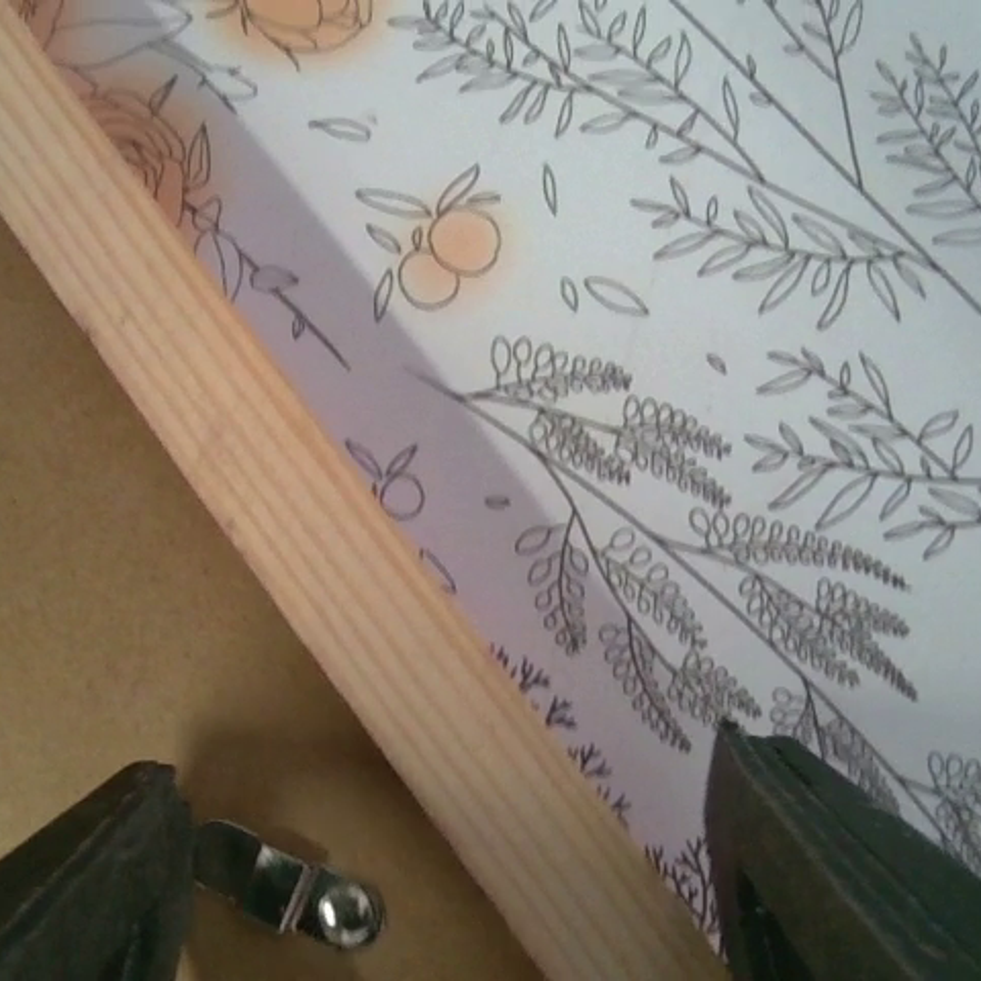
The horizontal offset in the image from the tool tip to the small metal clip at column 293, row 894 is 1.7 centimetres to the left.
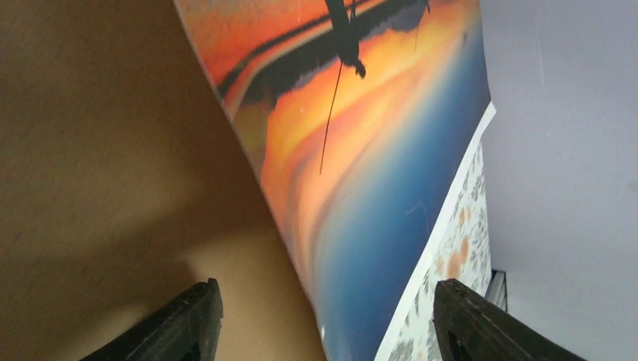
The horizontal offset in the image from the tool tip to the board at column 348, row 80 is 1.1 centimetres to the right.
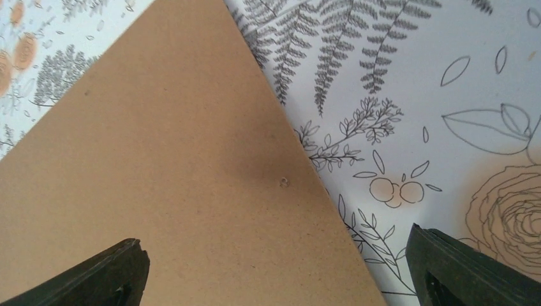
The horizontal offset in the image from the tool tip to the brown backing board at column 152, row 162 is 6.9 centimetres to the left.
